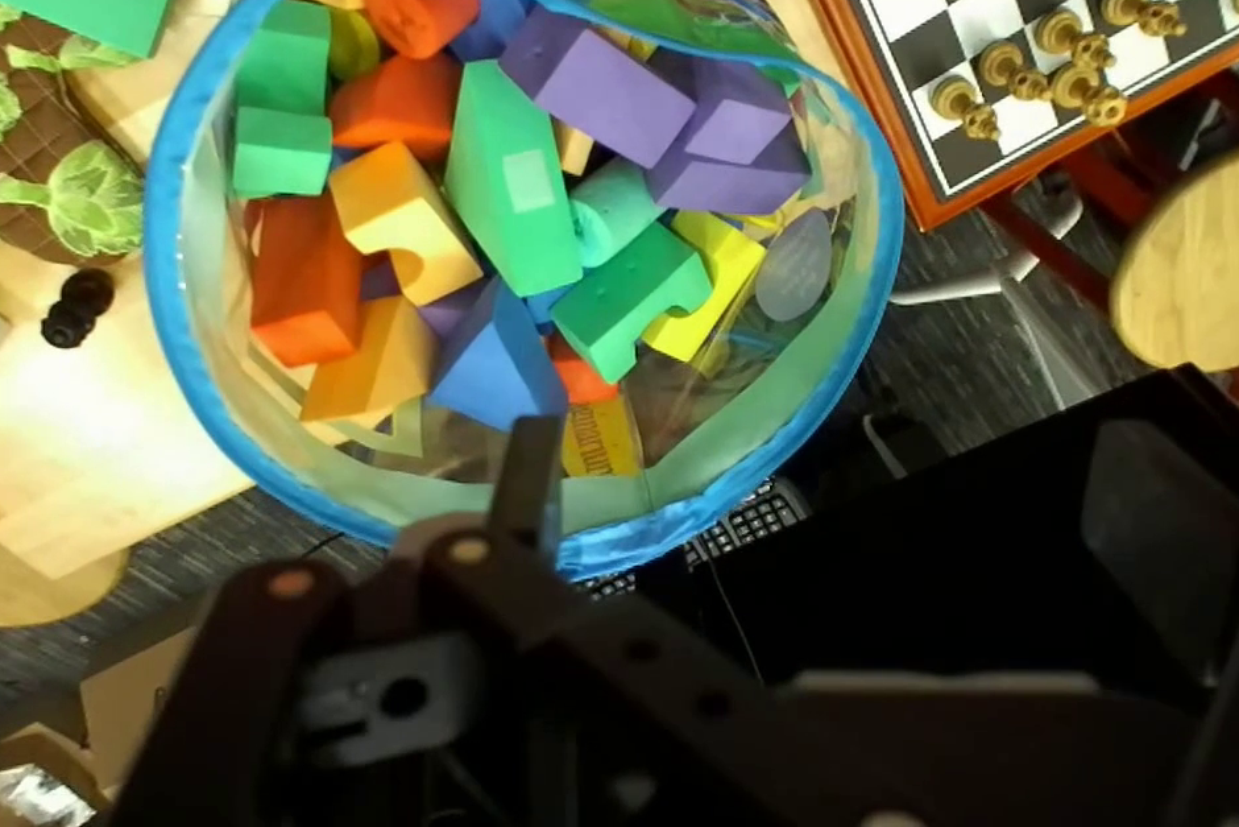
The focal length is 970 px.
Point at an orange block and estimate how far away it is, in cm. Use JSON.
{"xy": [394, 103], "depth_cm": 41.0}
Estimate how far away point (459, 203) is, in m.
0.447
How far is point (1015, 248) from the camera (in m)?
1.794
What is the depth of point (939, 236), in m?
1.766
